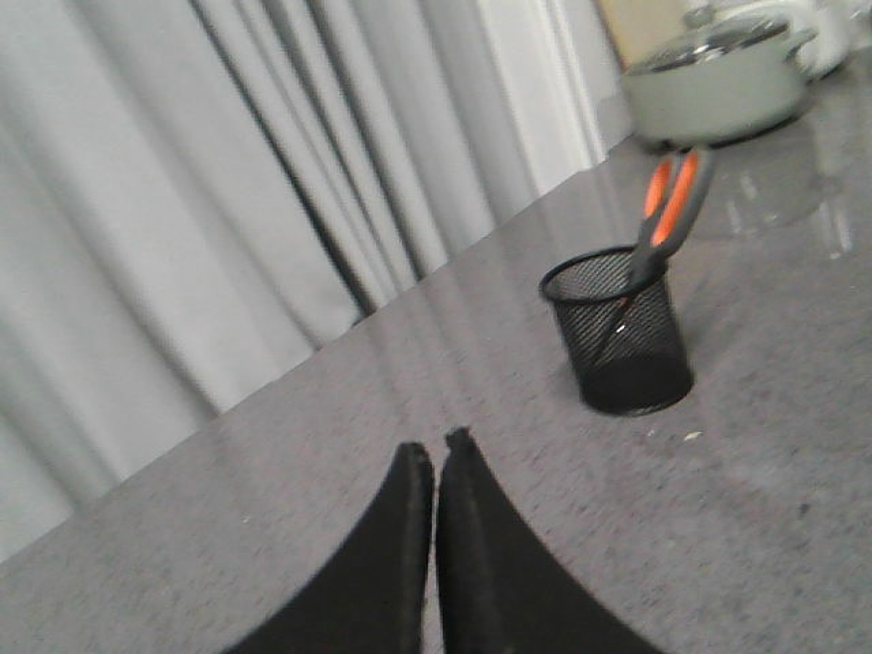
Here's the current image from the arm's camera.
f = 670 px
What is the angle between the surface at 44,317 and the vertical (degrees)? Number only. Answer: 3
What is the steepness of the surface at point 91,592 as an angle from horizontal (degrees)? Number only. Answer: 0
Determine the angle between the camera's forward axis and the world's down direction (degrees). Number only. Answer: 68
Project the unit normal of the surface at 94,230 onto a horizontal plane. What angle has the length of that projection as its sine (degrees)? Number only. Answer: 88
